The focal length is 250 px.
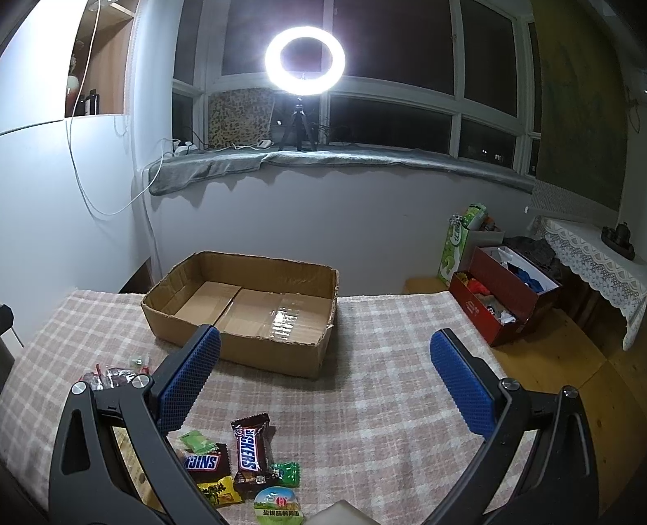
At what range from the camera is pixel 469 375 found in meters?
0.072

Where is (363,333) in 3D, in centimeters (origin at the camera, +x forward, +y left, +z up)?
(35.1, -5.8, -10.2)

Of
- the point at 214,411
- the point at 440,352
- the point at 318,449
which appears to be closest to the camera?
the point at 440,352

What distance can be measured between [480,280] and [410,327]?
1.827 ft

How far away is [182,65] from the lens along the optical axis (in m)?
0.903

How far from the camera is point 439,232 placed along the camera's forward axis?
862 millimetres

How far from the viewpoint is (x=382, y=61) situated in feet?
3.791

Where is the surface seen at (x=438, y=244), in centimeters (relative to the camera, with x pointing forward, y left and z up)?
(88.7, -43.2, 6.5)

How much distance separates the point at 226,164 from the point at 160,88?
1.661ft

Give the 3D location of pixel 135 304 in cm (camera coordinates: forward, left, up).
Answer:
(36.3, 33.7, -7.9)

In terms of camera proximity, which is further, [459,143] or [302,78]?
[459,143]

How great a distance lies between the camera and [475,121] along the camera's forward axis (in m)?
1.343

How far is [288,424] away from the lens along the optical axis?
22.5 cm

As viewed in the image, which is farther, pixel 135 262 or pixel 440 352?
pixel 135 262

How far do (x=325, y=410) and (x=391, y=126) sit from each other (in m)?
1.547

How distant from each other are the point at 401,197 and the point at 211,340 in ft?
2.592

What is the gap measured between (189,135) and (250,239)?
90.7cm

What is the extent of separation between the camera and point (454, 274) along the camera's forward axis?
0.809 meters

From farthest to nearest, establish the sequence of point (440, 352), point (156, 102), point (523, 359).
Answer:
point (156, 102) > point (523, 359) > point (440, 352)

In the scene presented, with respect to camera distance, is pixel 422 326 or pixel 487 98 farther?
pixel 487 98

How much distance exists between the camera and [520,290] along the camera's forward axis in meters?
0.575

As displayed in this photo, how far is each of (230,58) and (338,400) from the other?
164.5cm

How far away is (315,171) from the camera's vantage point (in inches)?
28.51
